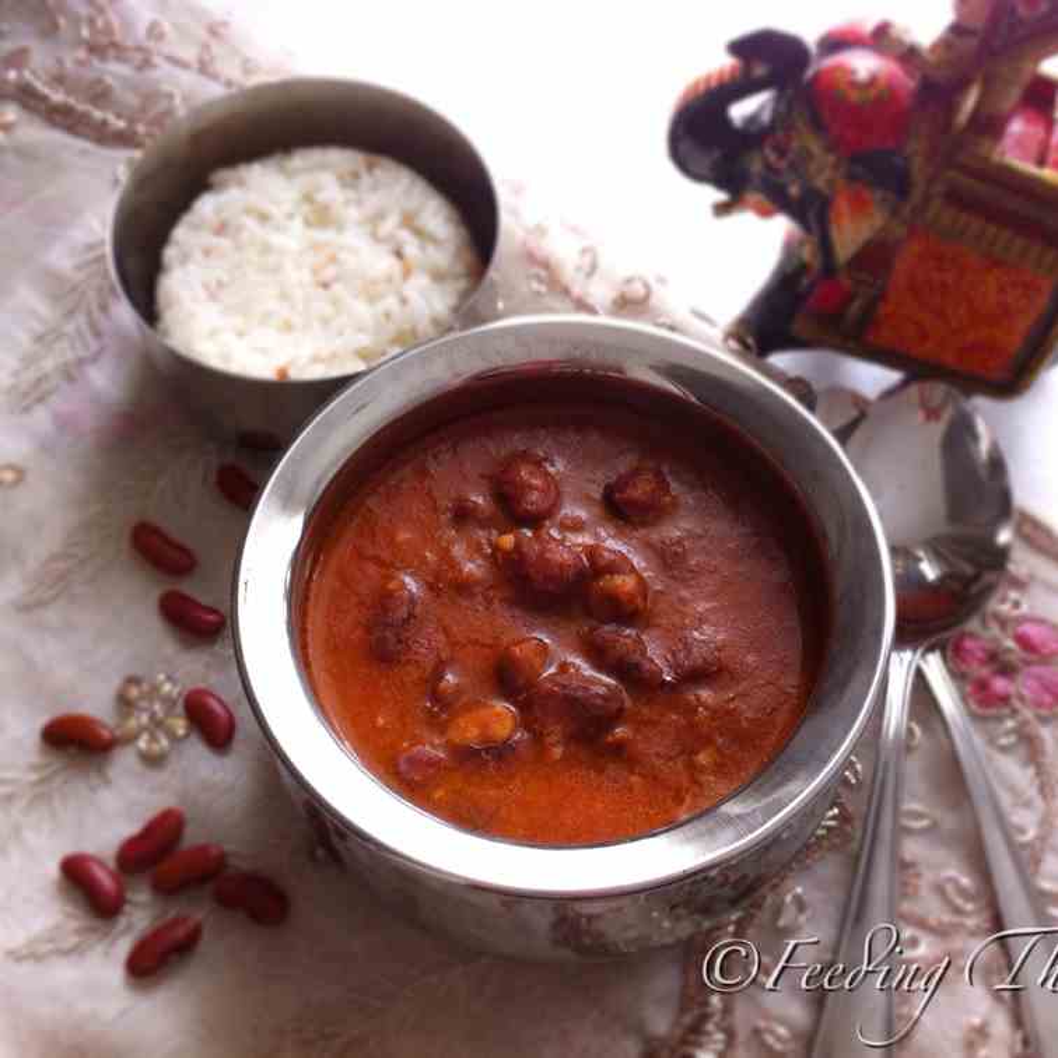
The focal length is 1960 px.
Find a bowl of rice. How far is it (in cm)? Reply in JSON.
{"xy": [301, 247], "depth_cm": 47.9}
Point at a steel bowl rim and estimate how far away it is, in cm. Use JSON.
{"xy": [479, 847], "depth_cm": 35.0}
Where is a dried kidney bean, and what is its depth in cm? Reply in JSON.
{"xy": [163, 945], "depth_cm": 39.1}
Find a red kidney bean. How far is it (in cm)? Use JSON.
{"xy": [575, 703], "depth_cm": 36.3}
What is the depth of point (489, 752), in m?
0.363
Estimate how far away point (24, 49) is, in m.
0.512
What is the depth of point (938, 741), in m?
0.420
